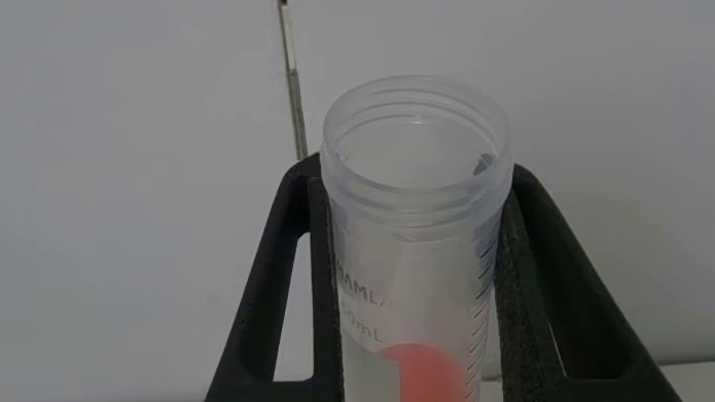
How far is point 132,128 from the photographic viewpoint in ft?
0.936

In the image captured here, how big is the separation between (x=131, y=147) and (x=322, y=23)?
0.335ft

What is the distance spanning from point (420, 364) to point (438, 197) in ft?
0.126

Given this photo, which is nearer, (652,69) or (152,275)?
(652,69)

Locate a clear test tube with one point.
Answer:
(416, 273)

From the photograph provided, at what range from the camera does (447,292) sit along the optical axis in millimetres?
117

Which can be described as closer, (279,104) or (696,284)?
(279,104)

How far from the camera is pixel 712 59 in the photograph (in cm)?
27.6

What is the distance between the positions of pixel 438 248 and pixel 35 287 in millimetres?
290

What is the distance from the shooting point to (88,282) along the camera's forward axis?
0.336 meters

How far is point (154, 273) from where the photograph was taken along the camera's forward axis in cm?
33.5

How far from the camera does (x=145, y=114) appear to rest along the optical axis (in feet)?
0.923

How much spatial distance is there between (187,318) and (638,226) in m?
0.238

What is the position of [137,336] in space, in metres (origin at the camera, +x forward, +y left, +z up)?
(0.361, 0.119, -0.074)

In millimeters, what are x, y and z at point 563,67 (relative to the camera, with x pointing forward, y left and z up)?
(275, -86, 56)

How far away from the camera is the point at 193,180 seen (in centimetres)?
30.3

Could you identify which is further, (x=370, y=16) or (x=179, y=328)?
(x=179, y=328)

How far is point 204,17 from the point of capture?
25.7 cm
